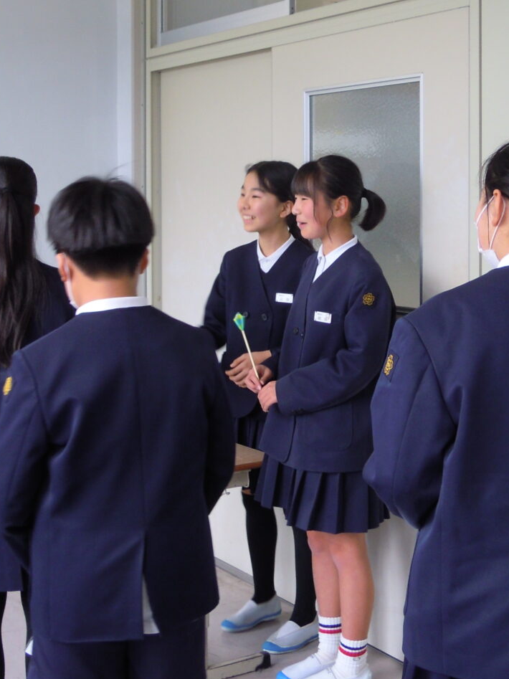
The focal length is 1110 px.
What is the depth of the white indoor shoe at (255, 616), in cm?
368.0
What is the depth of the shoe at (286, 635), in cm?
350.7
